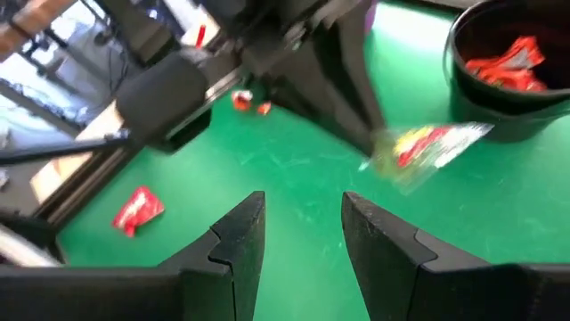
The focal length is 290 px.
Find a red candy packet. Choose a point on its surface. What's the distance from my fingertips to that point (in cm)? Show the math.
Where the fingertips would meet: pixel (311, 208), depth: about 10.9 cm
Red candy packet: pixel (143, 206), depth: about 46.3 cm
Forward = object depth - fingertip depth = 46.3 - 10.9 = 35.4 cm
Right of the fingertips: about -23.4 cm
Down from the fingertips: about 5.8 cm
Total distance = sqrt(forward^2 + right^2 + down^2) = sqrt(35.4^2 + (-23.4)^2 + 5.8^2) = 42.8 cm
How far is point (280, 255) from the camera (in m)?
0.375
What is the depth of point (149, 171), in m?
0.517
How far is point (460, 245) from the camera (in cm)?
31.9
